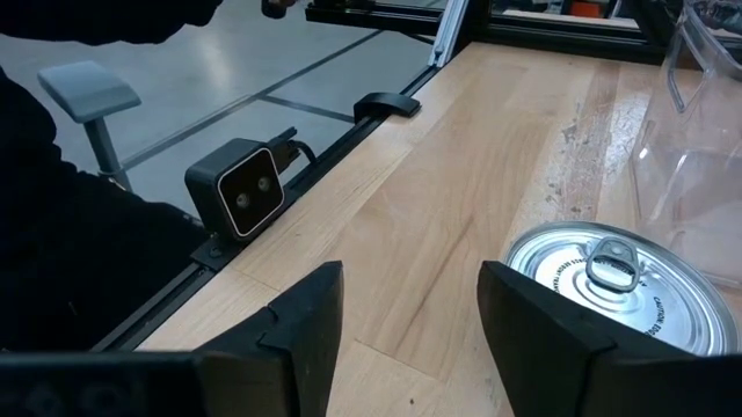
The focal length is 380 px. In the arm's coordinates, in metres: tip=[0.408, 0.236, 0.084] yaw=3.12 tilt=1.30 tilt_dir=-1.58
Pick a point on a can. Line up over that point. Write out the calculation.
Can: at (588, 260)
Where the gripper would land: (405, 407)
Error right in the picture ≈ 0.086 m
Error up in the picture ≈ 0.048 m
Picture right, in the arm's axes = (cos(yaw), sin(yaw)) = (cos(3.12), sin(3.12)) = (-1.000, 0.022)
Picture up, in the arm's axes = (-sin(yaw), cos(yaw)) = (-0.022, -1.000)
Move = error right * picture right + error up * picture up = 0.086 * (-1.000, 0.022) + 0.048 * (-0.022, -1.000) = (-0.087, -0.046) m
Target = tip + move = (0.408, 0.236) + (-0.087, -0.046) = (0.321, 0.190) m
Length of the move = sqrt((-0.087)^2 + (-0.046)^2) = 0.098 m
Lined up before moving (within 0.02 m)? 0.098 >= 0.02, so no
